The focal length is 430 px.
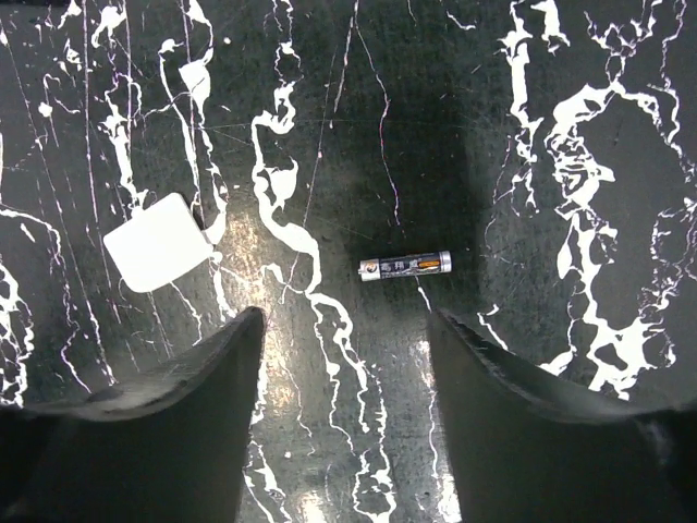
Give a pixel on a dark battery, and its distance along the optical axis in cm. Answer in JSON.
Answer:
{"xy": [405, 265], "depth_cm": 20.2}

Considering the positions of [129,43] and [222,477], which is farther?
[129,43]

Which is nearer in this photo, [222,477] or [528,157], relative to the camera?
[222,477]

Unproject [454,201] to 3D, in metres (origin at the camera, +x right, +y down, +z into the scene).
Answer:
(0.048, -0.030, 0.199)

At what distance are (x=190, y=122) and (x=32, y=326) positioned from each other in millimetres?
148

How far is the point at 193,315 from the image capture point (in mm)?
225

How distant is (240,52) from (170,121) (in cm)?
4.7

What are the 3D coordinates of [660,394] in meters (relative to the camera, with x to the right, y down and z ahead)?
(0.153, 0.064, 0.210)

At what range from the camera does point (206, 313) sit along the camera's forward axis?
8.82 inches

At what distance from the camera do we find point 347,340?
21.9 centimetres

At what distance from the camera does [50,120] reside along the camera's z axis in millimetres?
210

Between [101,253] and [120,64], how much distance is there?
0.309 feet

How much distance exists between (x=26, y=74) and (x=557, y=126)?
25.2cm

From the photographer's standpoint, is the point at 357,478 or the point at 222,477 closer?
the point at 222,477

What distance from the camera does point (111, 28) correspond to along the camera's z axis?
19.7 cm

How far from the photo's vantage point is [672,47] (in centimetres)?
17.7

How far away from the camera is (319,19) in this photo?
7.39 inches

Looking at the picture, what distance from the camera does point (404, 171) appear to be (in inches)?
7.81
